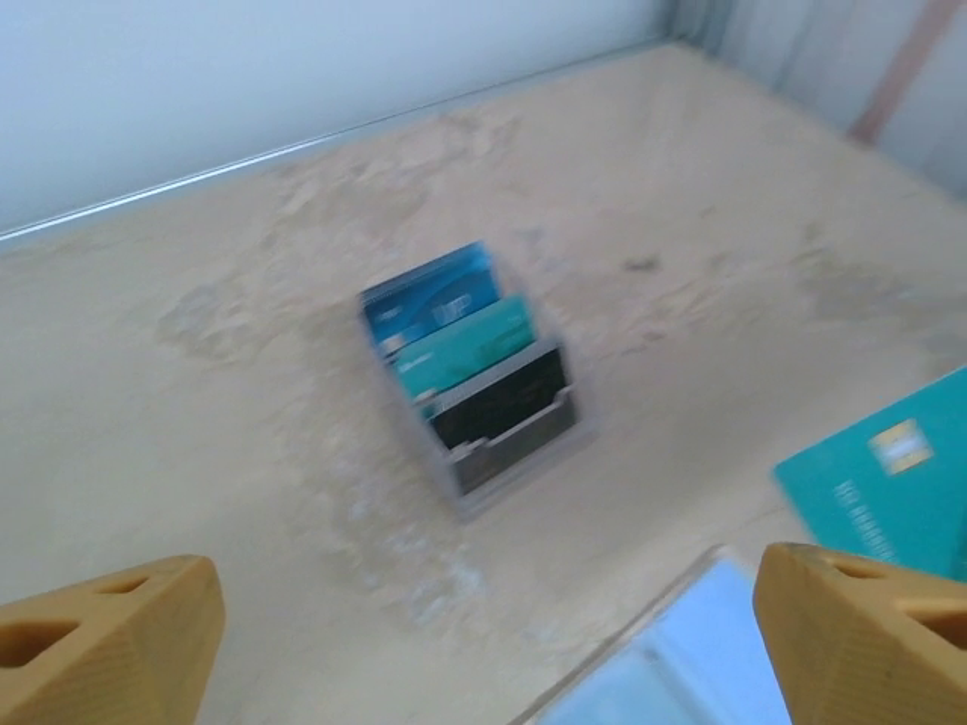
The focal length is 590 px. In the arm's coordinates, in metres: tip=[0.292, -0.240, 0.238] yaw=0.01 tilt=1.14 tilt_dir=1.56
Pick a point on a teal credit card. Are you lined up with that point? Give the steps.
Teal credit card: pixel (434, 363)
Where the gripper would land, going straight down: below the picture
Gap right in the picture ≈ -0.019 m
Gap up in the picture ≈ 0.178 m
Picture right, in the arm's axes = (cos(yaw), sin(yaw)) = (cos(0.01), sin(0.01)) = (1.000, 0.010)
Picture up, in the arm's axes = (-sin(yaw), cos(yaw)) = (-0.010, 1.000)
Move = gap right · picture right + gap up · picture up = -0.019 · (1.000, 0.010) + 0.178 · (-0.010, 1.000) = (-0.021, 0.178) m
New position = tip + move = (0.292, -0.240) + (-0.021, 0.178) = (0.271, -0.062) m
Length of the move = √((-0.021)² + 0.178²) = 0.179 m
Lined up (within 0.02 m)? 0.179 ≥ 0.02, so no
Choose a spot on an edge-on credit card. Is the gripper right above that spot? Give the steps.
Edge-on credit card: pixel (455, 286)
Where the gripper would land, going straight down: below the picture
Gap right in the picture ≈ -0.009 m
Gap up in the picture ≈ 0.227 m
Picture right, in the arm's axes = (cos(yaw), sin(yaw)) = (cos(0.01), sin(0.01)) = (1.000, 0.010)
Picture up, in the arm's axes = (-sin(yaw), cos(yaw)) = (-0.010, 1.000)
Move = gap right · picture right + gap up · picture up = -0.009 · (1.000, 0.010) + 0.227 · (-0.010, 1.000) = (-0.011, 0.227) m
New position = tip + move = (0.292, -0.240) + (-0.011, 0.227) = (0.281, -0.013) m
Length of the move = √((-0.011)² + 0.227²) = 0.227 m
Lined up (within 0.02 m)? 0.227 ≥ 0.02, so no
